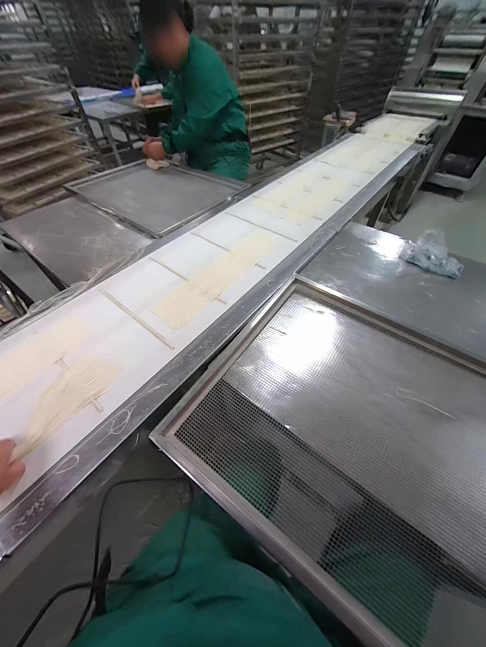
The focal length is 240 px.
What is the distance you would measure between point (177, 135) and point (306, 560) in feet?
5.774

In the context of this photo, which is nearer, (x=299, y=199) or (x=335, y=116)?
(x=299, y=199)

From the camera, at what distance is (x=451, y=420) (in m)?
0.508

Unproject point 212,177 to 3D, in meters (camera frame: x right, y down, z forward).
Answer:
(-0.177, -0.837, 1.345)

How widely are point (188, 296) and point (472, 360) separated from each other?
30.66 inches

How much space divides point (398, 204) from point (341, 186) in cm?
156.8

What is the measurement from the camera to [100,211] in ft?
3.662

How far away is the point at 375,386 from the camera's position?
0.564m

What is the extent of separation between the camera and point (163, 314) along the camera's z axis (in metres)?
0.662

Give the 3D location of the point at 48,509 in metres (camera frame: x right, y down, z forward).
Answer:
(-0.338, 0.325, 0.410)

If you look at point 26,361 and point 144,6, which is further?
point 144,6

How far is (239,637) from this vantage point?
21.7 cm

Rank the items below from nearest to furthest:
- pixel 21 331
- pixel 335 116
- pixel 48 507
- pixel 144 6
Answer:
pixel 48 507 < pixel 21 331 < pixel 144 6 < pixel 335 116

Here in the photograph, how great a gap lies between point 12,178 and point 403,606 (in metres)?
2.545

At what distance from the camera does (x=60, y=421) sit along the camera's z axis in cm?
49.6

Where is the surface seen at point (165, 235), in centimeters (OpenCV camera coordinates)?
(-30.8, -35.2, 93.4)

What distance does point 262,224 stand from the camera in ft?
3.208

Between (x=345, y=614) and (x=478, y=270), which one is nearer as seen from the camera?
(x=345, y=614)

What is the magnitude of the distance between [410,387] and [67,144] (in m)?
2.547

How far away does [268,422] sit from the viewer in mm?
511

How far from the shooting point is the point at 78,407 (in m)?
0.506

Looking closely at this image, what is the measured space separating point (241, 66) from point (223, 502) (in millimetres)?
2955

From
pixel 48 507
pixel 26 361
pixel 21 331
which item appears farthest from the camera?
pixel 21 331
